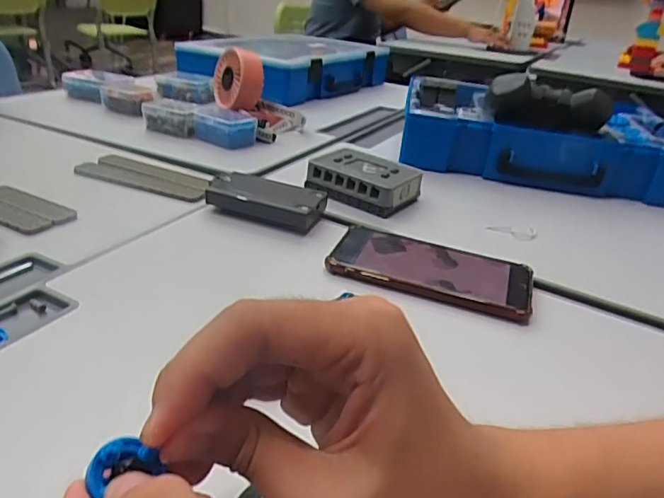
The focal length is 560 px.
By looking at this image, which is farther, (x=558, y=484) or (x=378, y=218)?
(x=378, y=218)

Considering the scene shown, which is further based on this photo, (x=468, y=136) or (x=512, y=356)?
(x=468, y=136)

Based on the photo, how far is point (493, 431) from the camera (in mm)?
237

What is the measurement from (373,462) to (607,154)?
577 millimetres

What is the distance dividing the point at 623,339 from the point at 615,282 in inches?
10.13

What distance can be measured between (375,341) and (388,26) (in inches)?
88.04

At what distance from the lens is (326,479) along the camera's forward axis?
183mm

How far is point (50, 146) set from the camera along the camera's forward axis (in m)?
0.673

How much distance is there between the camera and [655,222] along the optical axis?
649mm

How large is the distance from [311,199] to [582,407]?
289mm

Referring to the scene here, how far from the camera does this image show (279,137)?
738 mm

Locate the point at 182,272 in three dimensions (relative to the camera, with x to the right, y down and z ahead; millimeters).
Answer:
(-112, 18, 417)

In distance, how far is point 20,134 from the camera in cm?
69.5

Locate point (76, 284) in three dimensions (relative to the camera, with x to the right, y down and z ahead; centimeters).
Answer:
(-17.5, 2.4, 38.2)

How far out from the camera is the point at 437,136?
664 mm

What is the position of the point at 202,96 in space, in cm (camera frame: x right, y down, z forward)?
(-20.7, -24.3, 88.7)

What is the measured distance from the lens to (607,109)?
654 mm

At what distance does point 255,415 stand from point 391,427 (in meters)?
0.049

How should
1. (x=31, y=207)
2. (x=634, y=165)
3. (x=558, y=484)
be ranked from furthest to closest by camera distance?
1. (x=634, y=165)
2. (x=31, y=207)
3. (x=558, y=484)

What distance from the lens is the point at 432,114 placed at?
659mm

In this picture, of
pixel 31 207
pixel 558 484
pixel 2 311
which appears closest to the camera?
pixel 558 484

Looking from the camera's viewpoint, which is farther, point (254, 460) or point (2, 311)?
point (2, 311)
